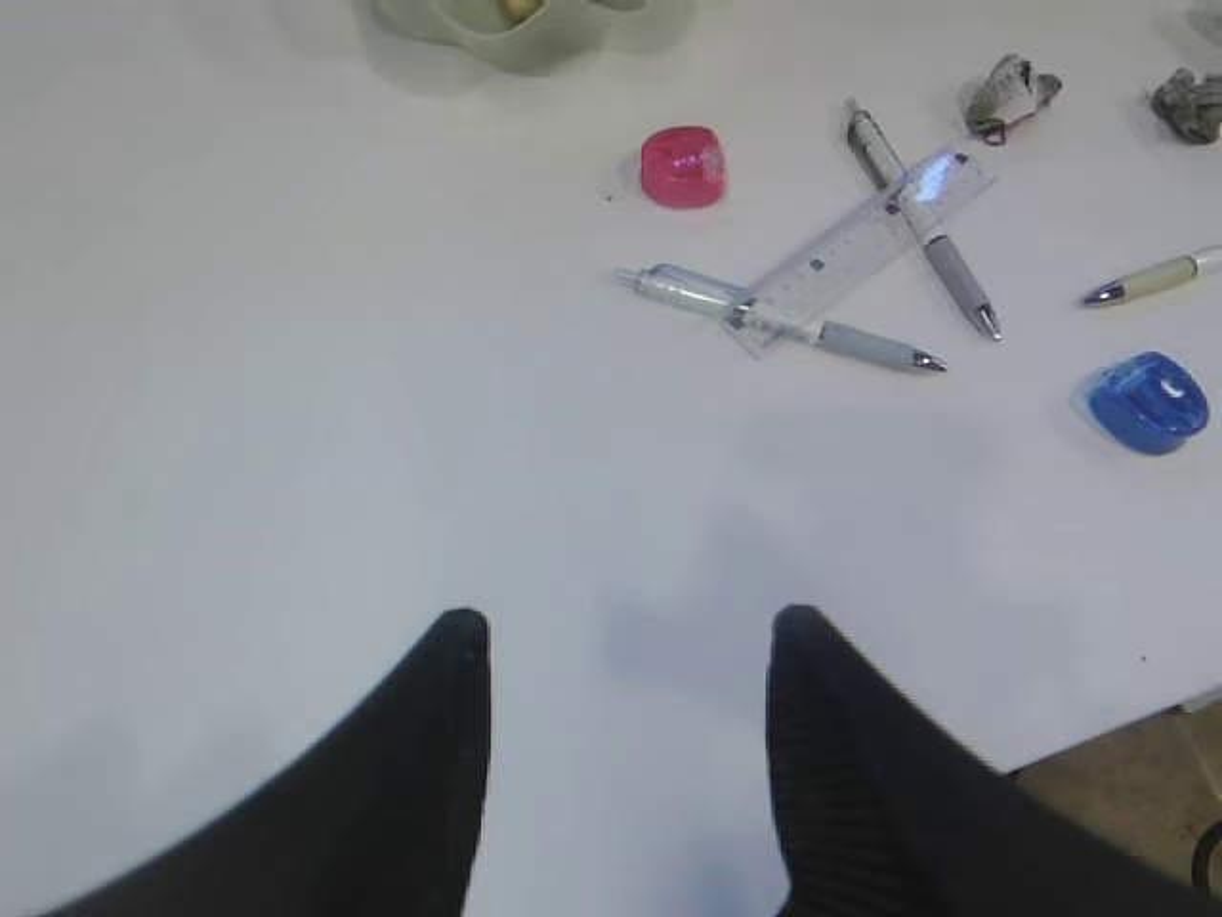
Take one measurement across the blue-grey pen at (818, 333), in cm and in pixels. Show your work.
Actual size ≈ 14.6 cm
Edges: (622, 269), (938, 372)
Size in the image = √((938 - 622)² + (372 - 269)²) = 332 px
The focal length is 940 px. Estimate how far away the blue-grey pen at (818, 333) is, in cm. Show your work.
Distance = focal length × actual size / size in the image = 940 × 14.6 / 332 = 41.3 cm
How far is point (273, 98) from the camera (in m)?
0.47
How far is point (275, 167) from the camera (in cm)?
45.0
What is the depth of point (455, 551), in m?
0.36
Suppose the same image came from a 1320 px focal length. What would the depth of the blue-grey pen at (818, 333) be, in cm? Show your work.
Distance = focal length × actual size / size in the image = 1320 × 14.6 / 332 = 58.0 cm
